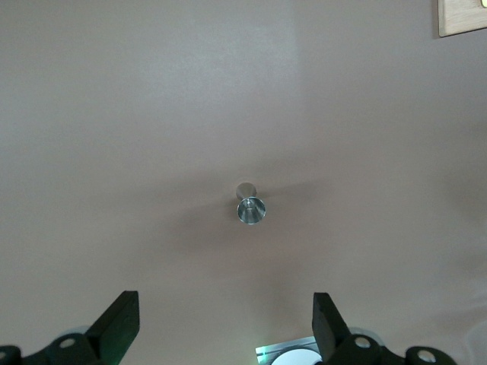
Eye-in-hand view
**Question:** The distance from the gripper fingertips to the jigger at column 250, row 207 is what? Roughly is fine. Spell it out.
**Answer:** Thirty-three centimetres

